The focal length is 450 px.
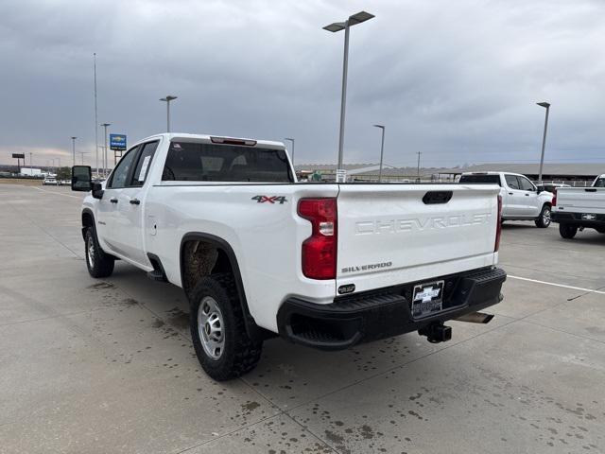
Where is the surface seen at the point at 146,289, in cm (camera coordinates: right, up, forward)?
(-211, -85, 609)

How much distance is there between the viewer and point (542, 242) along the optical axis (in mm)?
11758

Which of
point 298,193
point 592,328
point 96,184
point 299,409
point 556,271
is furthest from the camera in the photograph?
point 556,271

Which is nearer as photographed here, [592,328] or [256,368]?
[256,368]

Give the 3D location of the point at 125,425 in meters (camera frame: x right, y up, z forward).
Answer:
(-1.13, -1.26, 2.86)

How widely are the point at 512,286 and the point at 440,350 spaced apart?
3092 millimetres

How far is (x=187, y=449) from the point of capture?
2.63m

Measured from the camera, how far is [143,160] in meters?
5.07

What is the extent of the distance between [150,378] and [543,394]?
9.87 ft

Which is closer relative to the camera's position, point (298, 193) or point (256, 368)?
point (298, 193)

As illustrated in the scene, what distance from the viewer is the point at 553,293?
20.6 feet

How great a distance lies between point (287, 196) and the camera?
8.57ft

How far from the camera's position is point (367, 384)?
3504 millimetres

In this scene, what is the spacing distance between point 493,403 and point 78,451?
2.76 meters

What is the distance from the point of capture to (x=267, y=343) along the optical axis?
429 centimetres

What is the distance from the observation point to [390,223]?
2834 millimetres

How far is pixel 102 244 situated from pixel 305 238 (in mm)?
4556

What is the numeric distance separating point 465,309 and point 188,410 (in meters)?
2.08

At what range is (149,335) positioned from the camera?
14.5ft

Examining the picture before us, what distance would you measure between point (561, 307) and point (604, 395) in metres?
2.43

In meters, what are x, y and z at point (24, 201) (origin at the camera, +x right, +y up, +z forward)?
(-15.33, 1.38, 24.66)

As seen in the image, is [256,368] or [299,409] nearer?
[299,409]

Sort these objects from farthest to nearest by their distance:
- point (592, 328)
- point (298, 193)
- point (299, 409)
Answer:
point (592, 328) > point (299, 409) > point (298, 193)
